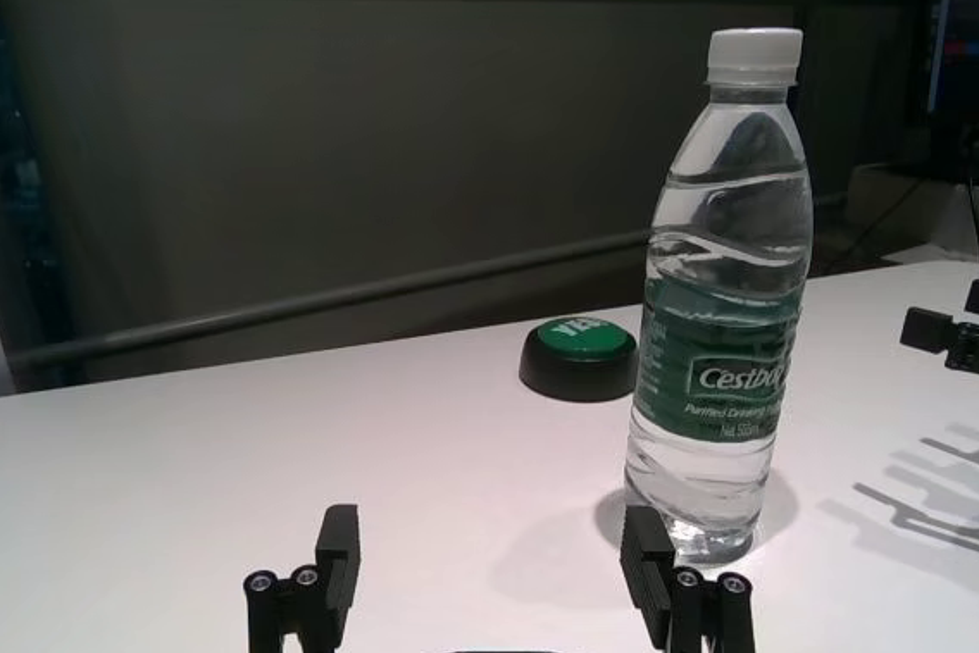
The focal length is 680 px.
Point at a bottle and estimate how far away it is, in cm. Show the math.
Pixel: (728, 257)
Edges: (647, 277), (798, 306)
Size in the image = sqrt((798 - 647)^2 + (306 - 277)^2) = 154 px
Real size: about 6.1 cm
Depth = focal length * real size / size in the image = 680 * 6.1 / 154 = 26.9 cm
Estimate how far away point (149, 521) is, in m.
0.36
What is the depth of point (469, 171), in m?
1.05
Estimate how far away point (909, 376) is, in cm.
49.0
